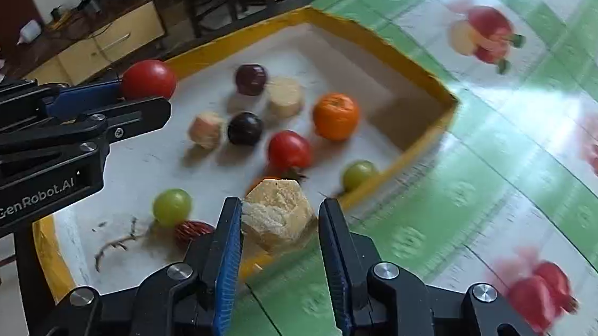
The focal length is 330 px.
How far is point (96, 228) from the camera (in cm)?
21.8
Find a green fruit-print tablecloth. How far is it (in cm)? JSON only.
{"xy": [539, 147], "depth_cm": 21.6}
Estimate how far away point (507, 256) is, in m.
0.167
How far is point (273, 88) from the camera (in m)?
0.268
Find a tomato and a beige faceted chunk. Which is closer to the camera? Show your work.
Tomato: pixel (148, 78), depth ≈ 17.2 cm
Beige faceted chunk: pixel (279, 214), depth ≈ 11.2 cm
Depths: 11.2 < 17.2
Closer to the camera: beige faceted chunk
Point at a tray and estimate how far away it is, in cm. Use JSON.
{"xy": [379, 43], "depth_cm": 25.7}
